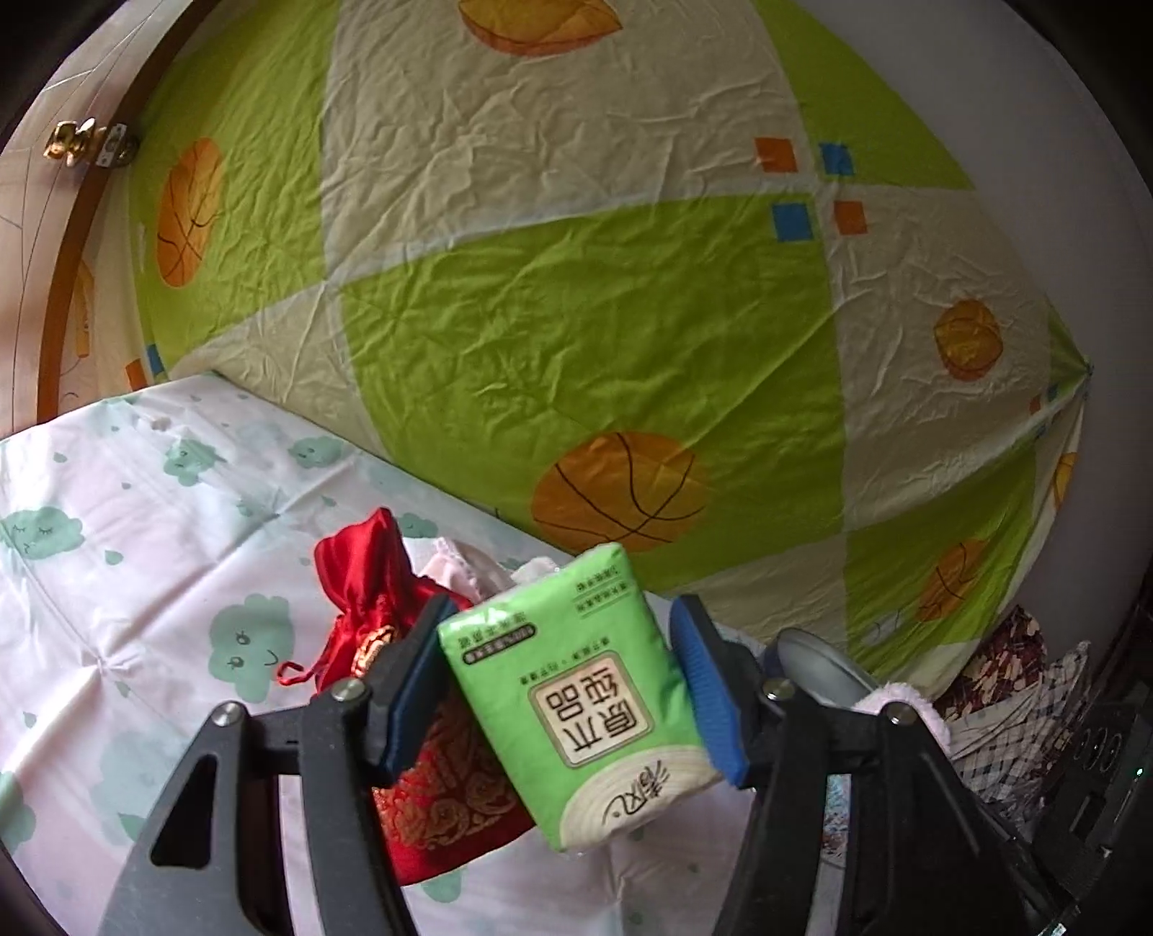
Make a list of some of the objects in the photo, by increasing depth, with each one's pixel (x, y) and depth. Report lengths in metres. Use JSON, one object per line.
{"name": "red drawstring pouch", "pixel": [457, 804], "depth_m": 0.093}
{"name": "white cloth", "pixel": [462, 567], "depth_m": 0.209}

